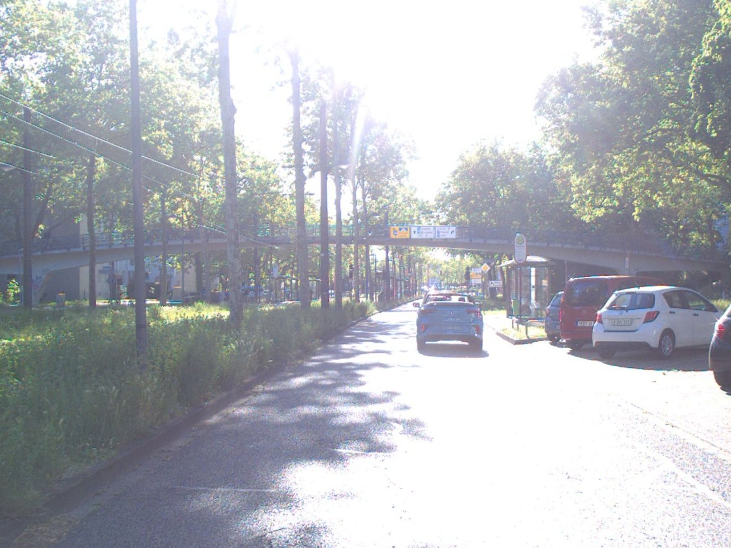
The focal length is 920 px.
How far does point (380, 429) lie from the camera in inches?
402

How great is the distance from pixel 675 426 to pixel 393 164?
4943 cm

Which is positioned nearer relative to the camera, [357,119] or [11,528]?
[11,528]

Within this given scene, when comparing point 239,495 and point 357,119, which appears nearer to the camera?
point 239,495

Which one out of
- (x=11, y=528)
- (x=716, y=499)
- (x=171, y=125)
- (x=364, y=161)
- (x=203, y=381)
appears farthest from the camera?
(x=364, y=161)

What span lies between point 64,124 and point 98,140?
9.89 feet

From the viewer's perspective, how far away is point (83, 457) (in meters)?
7.45

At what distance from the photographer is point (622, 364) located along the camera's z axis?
60.2 ft

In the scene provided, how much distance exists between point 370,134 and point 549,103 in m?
16.0

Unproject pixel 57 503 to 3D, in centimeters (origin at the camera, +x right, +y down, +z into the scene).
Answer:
(-203, 144, 619)

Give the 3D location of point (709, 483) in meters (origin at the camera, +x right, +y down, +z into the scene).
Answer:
(2.84, 1.65, 7.42)

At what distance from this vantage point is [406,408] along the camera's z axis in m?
12.1

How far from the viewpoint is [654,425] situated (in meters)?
10.8

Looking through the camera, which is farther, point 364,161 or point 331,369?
point 364,161

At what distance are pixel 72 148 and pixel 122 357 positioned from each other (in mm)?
34444

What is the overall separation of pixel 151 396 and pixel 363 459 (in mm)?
2280

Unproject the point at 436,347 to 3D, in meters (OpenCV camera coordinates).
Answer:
(1.95, 1.94, 25.41)

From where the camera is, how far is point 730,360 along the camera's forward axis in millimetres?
13338

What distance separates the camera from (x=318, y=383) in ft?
50.0

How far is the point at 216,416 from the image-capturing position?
11175mm

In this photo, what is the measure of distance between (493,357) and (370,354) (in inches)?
116

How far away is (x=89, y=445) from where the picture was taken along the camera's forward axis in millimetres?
7896

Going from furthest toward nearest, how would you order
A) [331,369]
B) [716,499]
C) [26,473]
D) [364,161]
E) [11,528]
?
[364,161], [331,369], [716,499], [26,473], [11,528]
